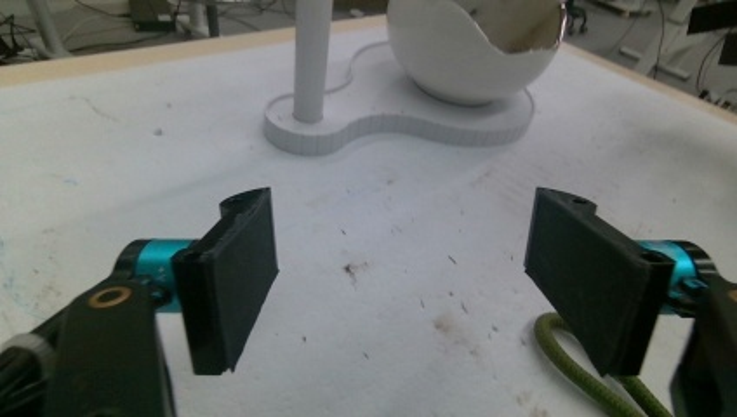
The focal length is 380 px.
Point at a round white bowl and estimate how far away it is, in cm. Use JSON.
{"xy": [475, 47], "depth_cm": 25.0}
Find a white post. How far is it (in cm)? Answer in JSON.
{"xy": [308, 108], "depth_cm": 24.7}
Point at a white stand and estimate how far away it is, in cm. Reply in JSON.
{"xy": [378, 103], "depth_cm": 28.7}
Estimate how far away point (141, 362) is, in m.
0.051
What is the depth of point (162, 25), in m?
1.761
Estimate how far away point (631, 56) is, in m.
2.738
